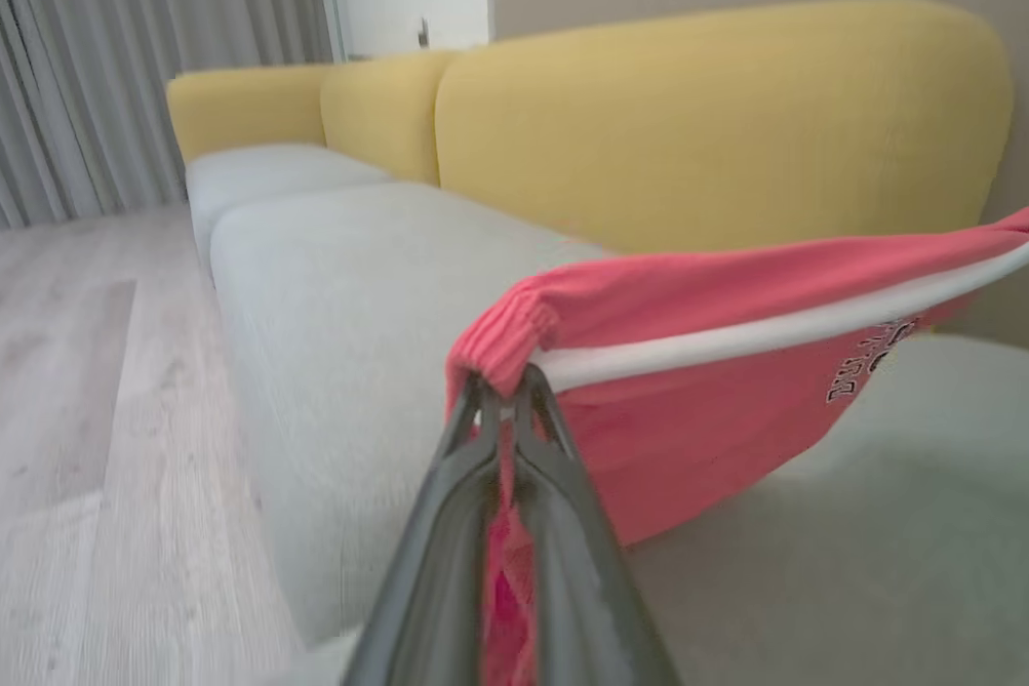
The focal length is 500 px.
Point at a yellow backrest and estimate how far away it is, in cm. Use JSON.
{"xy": [720, 130], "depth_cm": 64.1}
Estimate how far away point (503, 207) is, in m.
1.14
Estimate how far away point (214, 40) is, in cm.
266.0
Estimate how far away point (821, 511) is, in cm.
28.8
